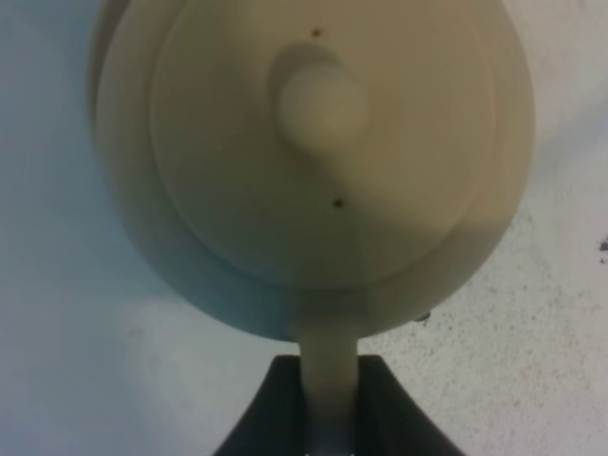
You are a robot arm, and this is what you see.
The image puts the point at (475, 278) at a depth of 17.7 cm.
As far as I can tell, the point at (200, 399) is 17.9 cm from the camera.
The Euclidean distance from the point at (178, 325) to the point at (47, 111) measures 7.0 cm.
The distance from the camera to the point at (178, 325) comes out to 17.4 cm.
The point at (150, 400) lies at roughly 17.8 cm from the camera.
Seen from the camera, the point at (47, 111) lies at a depth of 15.8 cm.
